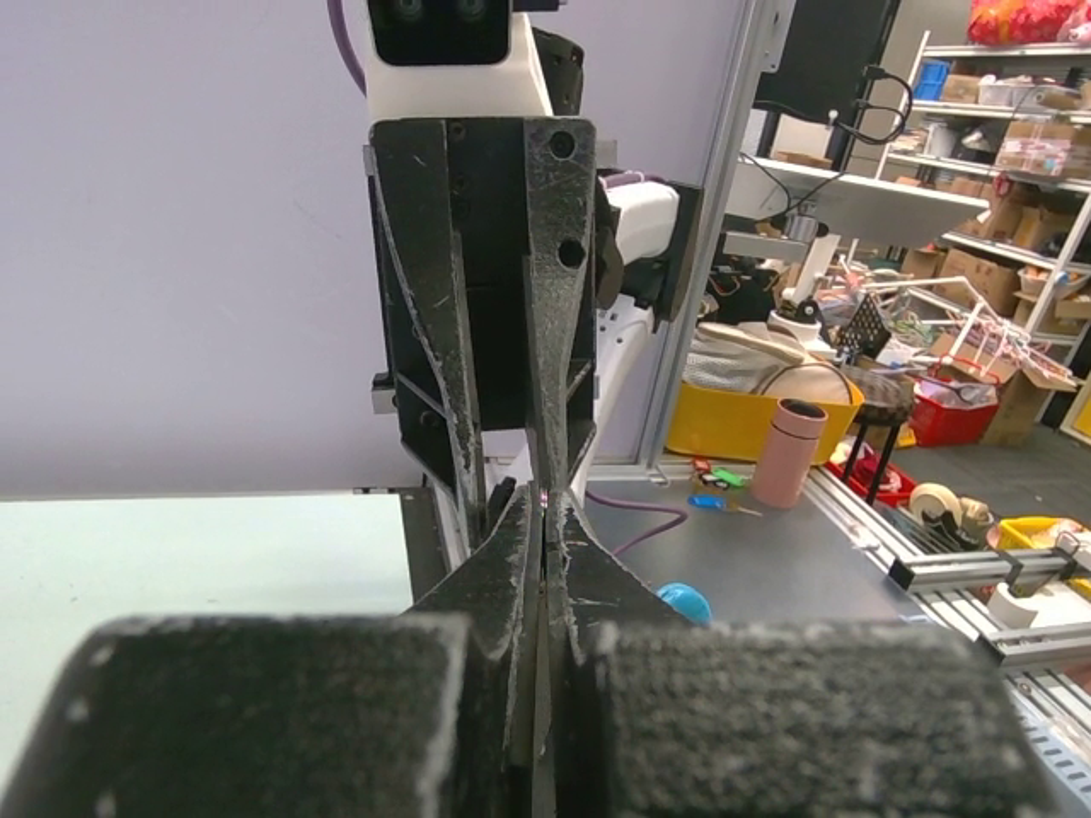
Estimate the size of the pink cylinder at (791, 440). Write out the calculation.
True span ≈ 14.4 cm
Endpoints: (770, 505), (805, 402)
Span in the image = √((805 − 770)² + (505 − 402)²) = 109 px
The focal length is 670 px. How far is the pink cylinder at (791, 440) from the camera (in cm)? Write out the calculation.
Depth = focal length × true span / span in the image = 670 × 14.4 / 109 = 88.5 cm
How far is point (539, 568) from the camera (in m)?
0.099
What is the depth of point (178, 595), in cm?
58.4
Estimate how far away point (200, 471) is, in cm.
77.7
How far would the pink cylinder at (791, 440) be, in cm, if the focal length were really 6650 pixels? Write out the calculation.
Depth = focal length × true span / span in the image = 6650 × 14.4 / 109 = 878.5 cm
